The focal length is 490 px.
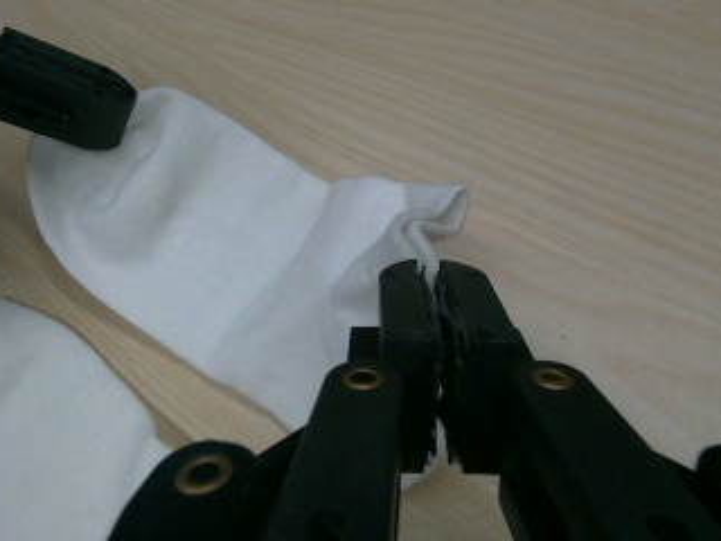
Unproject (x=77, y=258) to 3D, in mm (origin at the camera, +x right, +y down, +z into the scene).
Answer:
(-103, -5, 182)

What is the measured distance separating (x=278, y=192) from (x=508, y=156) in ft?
0.306

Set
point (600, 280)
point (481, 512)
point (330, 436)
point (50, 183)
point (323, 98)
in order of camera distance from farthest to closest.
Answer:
point (323, 98) → point (50, 183) → point (600, 280) → point (481, 512) → point (330, 436)

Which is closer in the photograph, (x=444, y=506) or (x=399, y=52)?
(x=444, y=506)

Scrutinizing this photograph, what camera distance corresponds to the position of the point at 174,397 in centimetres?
16.0

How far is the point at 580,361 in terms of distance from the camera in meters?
0.149

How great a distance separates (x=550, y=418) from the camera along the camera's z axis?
0.063 m

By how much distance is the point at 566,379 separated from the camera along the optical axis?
0.071m

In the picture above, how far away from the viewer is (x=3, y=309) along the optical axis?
184mm

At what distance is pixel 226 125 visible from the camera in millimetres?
194

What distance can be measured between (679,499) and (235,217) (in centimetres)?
16.4

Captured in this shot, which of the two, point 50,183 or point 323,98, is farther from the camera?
point 323,98

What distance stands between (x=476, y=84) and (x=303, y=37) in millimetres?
97

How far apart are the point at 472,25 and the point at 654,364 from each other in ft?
0.609

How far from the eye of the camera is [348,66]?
23.9cm

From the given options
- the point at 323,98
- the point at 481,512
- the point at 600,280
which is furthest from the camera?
the point at 323,98

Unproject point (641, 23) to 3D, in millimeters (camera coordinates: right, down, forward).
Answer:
(137, -121, 231)

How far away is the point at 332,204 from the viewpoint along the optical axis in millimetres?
179

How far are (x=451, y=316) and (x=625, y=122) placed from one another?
16.1 centimetres

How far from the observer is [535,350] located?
6.00 inches

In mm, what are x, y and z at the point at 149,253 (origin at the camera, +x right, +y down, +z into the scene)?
(-77, -6, 183)

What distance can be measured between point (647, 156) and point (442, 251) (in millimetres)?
92

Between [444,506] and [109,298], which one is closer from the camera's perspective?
[444,506]
